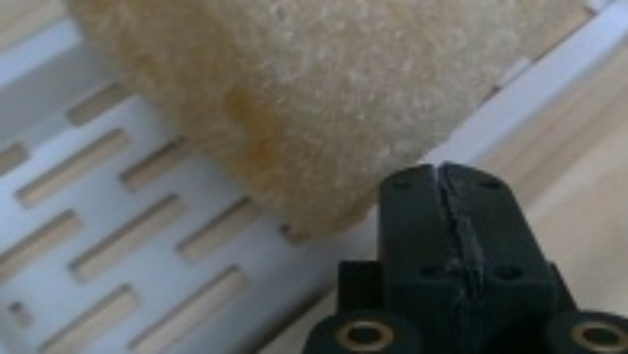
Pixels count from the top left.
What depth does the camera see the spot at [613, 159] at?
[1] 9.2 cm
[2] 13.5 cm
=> [2]
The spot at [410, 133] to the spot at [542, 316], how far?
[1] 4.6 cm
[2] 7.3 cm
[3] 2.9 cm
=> [3]
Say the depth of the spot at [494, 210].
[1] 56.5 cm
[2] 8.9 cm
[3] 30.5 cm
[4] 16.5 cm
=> [2]
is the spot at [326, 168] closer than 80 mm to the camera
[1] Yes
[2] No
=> [2]
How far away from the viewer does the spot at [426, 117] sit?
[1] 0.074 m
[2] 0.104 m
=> [2]
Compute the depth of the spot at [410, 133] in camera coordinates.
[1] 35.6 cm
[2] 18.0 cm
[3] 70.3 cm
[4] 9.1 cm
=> [4]
